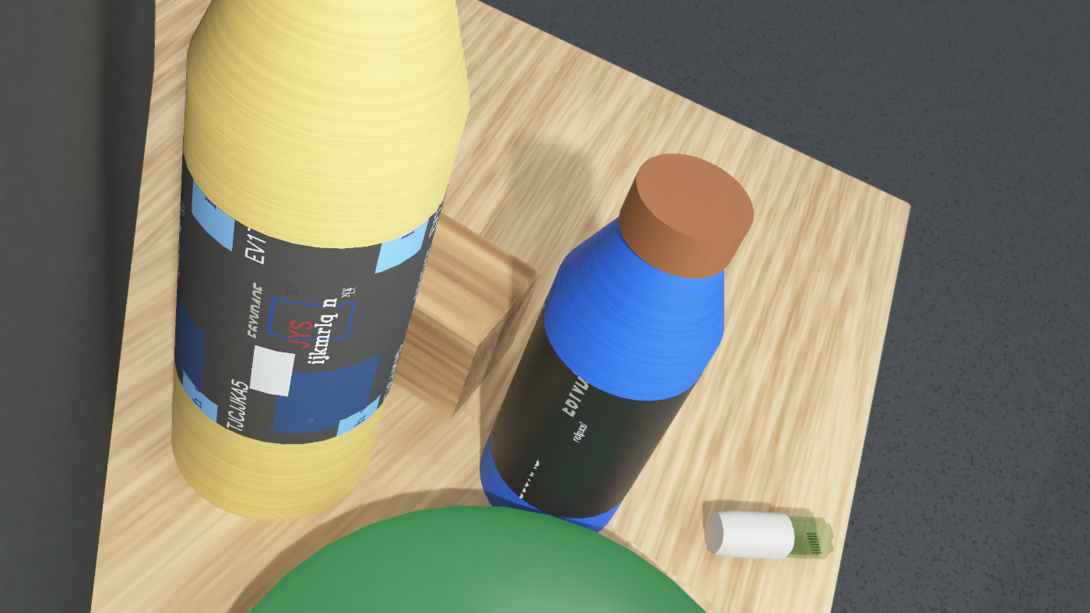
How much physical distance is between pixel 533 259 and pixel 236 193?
0.200 meters

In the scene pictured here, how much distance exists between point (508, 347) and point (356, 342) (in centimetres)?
11.9

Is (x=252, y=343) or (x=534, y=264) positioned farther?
(x=534, y=264)

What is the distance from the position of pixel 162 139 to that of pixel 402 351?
0.137 meters

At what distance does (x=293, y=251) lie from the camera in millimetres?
228

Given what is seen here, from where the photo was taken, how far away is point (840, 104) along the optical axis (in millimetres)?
2033

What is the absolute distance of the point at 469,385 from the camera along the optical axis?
345mm

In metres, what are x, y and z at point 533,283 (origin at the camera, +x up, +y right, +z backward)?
(0.007, -0.004, -0.349)

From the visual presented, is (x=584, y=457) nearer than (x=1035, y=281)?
Yes

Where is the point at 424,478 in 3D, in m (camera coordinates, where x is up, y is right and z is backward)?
(-0.054, -0.037, -0.333)

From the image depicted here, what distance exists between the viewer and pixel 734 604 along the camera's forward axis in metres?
0.335

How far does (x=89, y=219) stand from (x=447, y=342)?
0.131 m

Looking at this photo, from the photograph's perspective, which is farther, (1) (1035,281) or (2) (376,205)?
(1) (1035,281)

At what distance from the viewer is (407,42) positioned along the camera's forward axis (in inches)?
8.08

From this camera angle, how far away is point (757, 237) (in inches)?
18.04

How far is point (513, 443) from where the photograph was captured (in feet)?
1.024

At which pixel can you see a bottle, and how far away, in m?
[618, 345], 0.266 m

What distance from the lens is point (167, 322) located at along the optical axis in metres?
0.346
